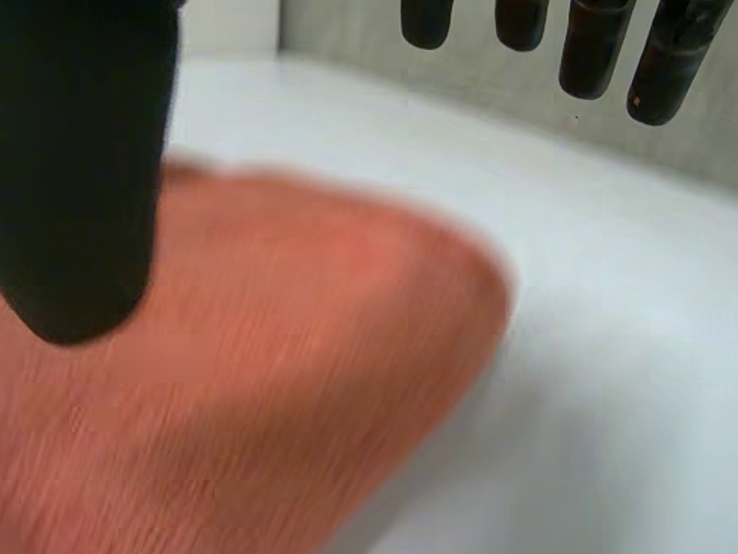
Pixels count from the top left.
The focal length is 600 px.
Which lies at the greater depth: the point at (522,441) or the point at (696,248)?
Answer:
the point at (696,248)
How far is the point at (522,441) away from the point at (490,141)? (Unit: millimetres)
Answer:
418 millimeters
Using depth, how far is the point at (436,459) from the point at (696,248)? (Unit: millimetres)
Answer:
304 millimeters
